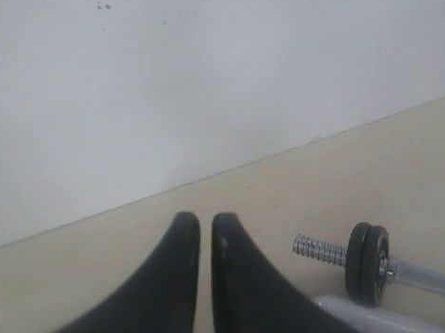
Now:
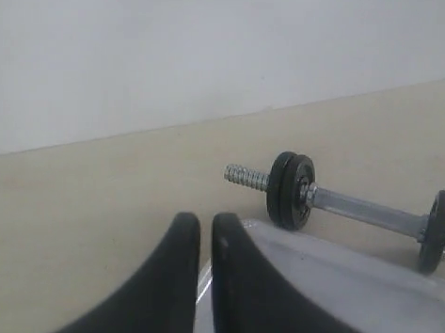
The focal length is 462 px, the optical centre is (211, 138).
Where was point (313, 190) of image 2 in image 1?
[394, 265]
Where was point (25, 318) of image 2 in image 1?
out of view
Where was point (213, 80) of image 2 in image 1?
[261, 124]
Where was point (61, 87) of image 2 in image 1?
[109, 160]
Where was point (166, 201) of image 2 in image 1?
hidden
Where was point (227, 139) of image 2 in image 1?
[281, 183]
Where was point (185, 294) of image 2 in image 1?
on the gripper
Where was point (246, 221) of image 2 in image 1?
[321, 294]
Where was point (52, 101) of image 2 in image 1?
[101, 173]
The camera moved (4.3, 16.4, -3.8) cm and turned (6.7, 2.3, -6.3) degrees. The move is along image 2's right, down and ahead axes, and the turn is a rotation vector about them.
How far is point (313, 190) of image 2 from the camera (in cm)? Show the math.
Match in image 1: (394, 265)
Lens distortion: small
With the camera's turn undone = (394, 265) rotated by (-6.7, -2.3, 6.3) degrees = (362, 342)
Disparity in y = 342 - 190 = 152 px
Pixels from centre = 342 - 138 = 204 px
Depth = (focal length × move down - pixels from centre × move ahead) / disparity = (462 × 16.4 - 204 × (-3.8)) / 152 = (7576.8 - (-775.2)) / 152 = 8352 / 152 = 54.9 cm
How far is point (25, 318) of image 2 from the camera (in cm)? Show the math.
Match in image 1: out of view, so can't triangulate
Depth ≈ 47.6 cm
